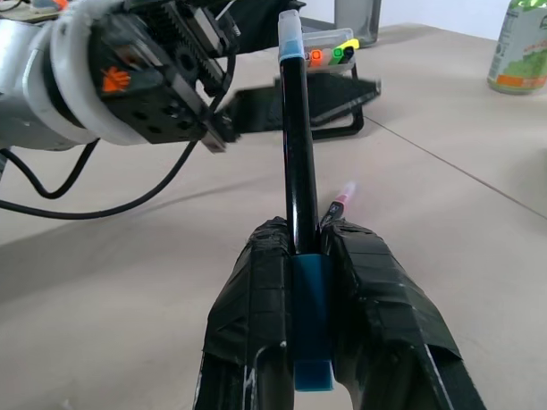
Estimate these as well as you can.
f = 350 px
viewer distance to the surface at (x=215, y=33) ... 162 mm
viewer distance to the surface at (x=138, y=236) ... 261 mm
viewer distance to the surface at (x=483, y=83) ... 444 mm
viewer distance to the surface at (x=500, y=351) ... 172 mm
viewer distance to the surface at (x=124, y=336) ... 198 mm
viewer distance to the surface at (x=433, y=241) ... 233 mm
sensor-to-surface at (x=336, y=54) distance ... 328 mm
